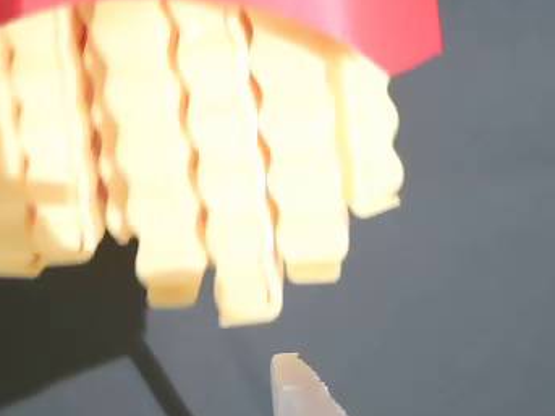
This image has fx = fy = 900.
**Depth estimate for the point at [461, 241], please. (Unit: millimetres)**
The camera is 167 millimetres from the point at [461, 241].

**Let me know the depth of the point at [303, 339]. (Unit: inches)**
Looks like 6.7 inches.

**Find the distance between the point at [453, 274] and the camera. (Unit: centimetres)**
Depth: 16.9 centimetres.

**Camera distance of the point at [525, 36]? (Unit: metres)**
0.153 metres from the camera.

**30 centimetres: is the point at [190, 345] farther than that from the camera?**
nope

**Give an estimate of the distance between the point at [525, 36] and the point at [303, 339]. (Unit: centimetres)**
7.1 centimetres

